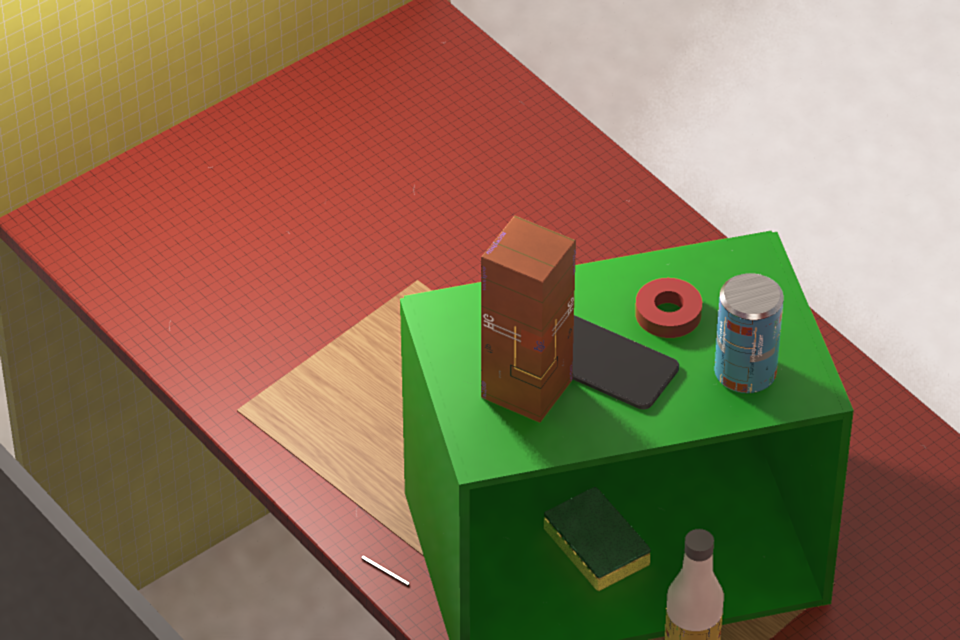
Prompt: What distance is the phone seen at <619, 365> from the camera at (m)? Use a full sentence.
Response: In camera coordinates, the phone seen at <619, 365> has a depth of 3.73 meters.

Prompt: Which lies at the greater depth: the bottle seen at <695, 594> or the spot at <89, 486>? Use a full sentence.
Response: Comparing the bottle seen at <695, 594> with the spot at <89, 486>, the object at greater depth is the spot at <89, 486>.

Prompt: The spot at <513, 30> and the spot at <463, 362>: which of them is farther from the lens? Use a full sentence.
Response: Of the spot at <513, 30> and the spot at <463, 362>, the more distant from the viewpoint is the spot at <513, 30>.

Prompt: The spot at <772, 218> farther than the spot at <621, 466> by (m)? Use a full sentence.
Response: The difference in camera distance, the spot at <772, 218> minus the spot at <621, 466>, is 1.48 meters.

